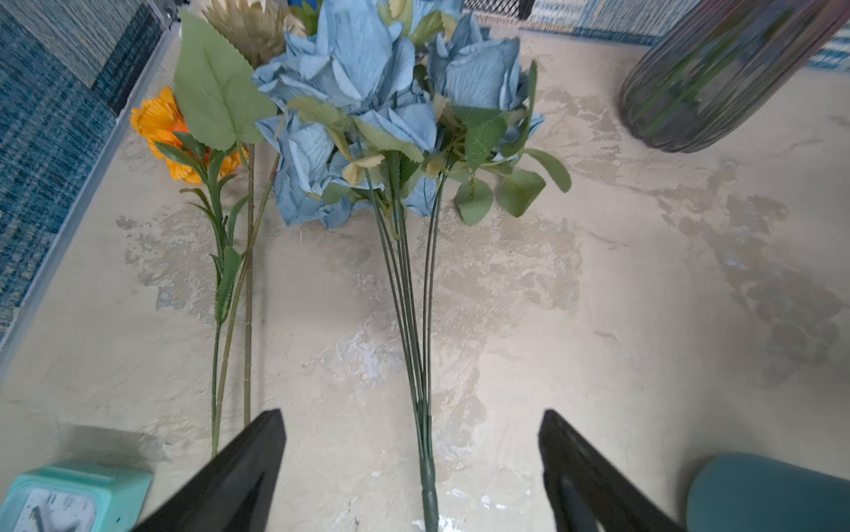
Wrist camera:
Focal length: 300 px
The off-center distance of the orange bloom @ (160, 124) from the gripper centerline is 7 in to the left.
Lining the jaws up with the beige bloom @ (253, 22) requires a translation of 5 in to the left and 6 in up.
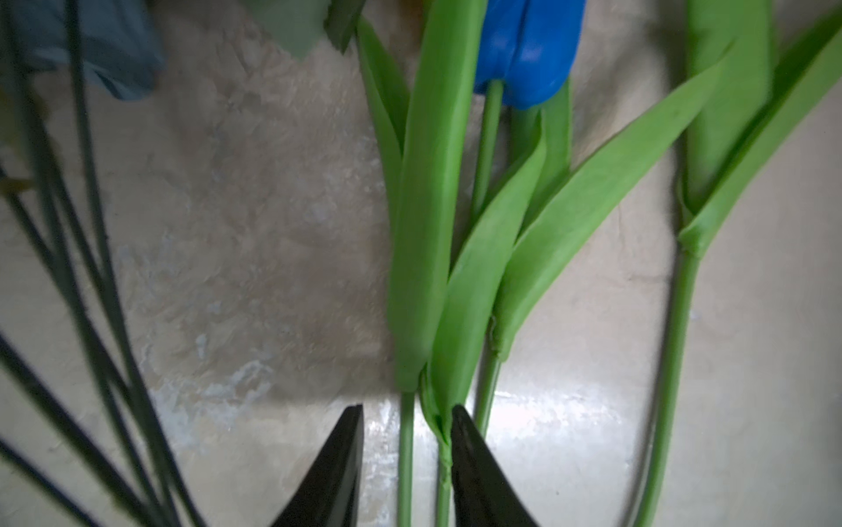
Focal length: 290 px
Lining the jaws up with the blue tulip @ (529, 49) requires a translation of 1 in to the right and 4 in up.
